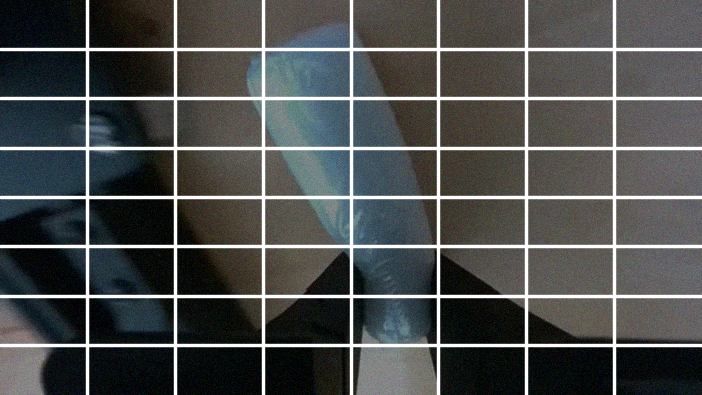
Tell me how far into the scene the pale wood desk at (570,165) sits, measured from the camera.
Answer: Approximately 8.5 centimetres
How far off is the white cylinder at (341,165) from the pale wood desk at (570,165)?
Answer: Approximately 5.5 centimetres
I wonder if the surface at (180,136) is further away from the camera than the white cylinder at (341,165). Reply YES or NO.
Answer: YES
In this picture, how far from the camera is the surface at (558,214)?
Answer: Approximately 9.1 centimetres
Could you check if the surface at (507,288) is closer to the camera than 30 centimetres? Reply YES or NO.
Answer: YES
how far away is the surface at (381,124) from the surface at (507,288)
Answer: Approximately 6.2 centimetres
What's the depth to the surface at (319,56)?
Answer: Approximately 7.5 centimetres
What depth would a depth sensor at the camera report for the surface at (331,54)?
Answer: Approximately 7.5 centimetres
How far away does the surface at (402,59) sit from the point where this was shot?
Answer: Approximately 8.1 centimetres
